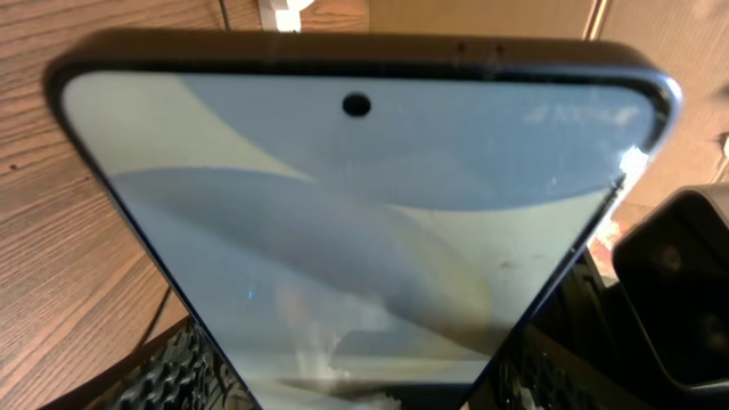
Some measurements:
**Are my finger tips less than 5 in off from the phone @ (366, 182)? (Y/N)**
Y

